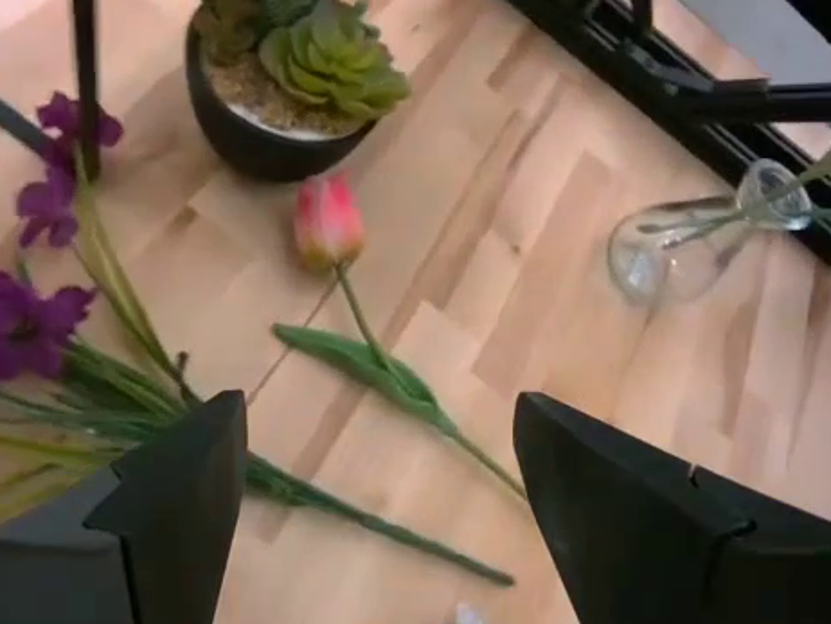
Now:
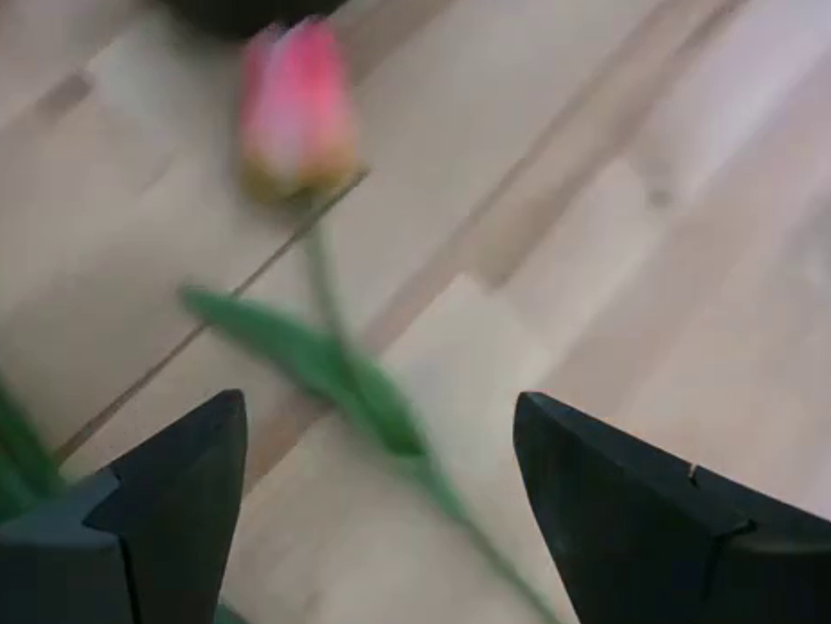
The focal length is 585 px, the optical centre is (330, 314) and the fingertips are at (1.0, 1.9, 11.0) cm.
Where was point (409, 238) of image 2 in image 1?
[392, 283]
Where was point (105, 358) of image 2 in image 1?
[240, 370]
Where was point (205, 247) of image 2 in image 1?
[282, 300]
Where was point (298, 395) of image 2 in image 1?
[351, 380]
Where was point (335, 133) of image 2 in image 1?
[353, 228]
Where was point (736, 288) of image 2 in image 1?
[564, 294]
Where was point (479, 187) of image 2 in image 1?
[421, 252]
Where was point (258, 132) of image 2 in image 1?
[312, 232]
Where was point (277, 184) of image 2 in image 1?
[328, 258]
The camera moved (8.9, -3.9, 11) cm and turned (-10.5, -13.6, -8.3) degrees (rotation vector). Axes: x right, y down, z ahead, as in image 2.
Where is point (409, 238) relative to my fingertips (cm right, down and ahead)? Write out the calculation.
Same point in image 1: (392, 283)
Lens distortion: small
Without the rotation = (392, 283) rotated by (10.5, 13.6, 8.3) degrees = (555, 189)
Disparity in x = 555 - 409 = 146 px
Pixels from centre = 555 - 330 = 225 px
Depth = (focal length * move right - pixels from centre * move ahead) / disparity = (585 * 8.9 - 225 * 11) / 146 = (5206.5 - 2475) / 146 = 2731.5 / 146 = 18.7 cm
Right of the camera = (x - centre x) * depth / focal length = (409 - 330) * 18.7 / 585 = 2.5 cm
Down from the camera = (y - centre y) * depth / focal length = (238 - 314) * 18.7 / 585 = -2.4 cm
From the fingertips = (right, down, depth) - fingertips = (2.5, -2.4, 18.7) - (1.0, 1.9, 11.0) = (1.5, -4.3, 7.7) cm
Between the fingers? no
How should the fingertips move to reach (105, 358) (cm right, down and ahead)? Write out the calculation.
Same point in image 1: (240, 370)
Lens distortion: small
Without the rotation = (240, 370) rotated by (10.5, 13.6, 8.3) degrees = (380, 259)
Disparity in x = 380 - 105 = 275 px
Pixels from centre = 380 - 330 = 50 px
Depth = (focal length * move right - pixels from centre * move ahead) / disparity = (585 * 8.9 - 50 * 11) / 275 = (5206.5 - 550) / 275 = 4656.5 / 275 = 16.9 cm
Right of the camera = (x - centre x) * depth / focal length = (105 - 330) * 16.9 / 585 = -6.5 cm
Down from the camera = (y - centre y) * depth / focal length = (358 - 314) * 16.9 / 585 = 1.3 cm
From the fingertips = (right, down, depth) - fingertips = (-6.5, 1.3, 16.9) - (1.0, 1.9, 11.0) = (-7.5, -0.6, 5.9) cm
Between the fingers? no
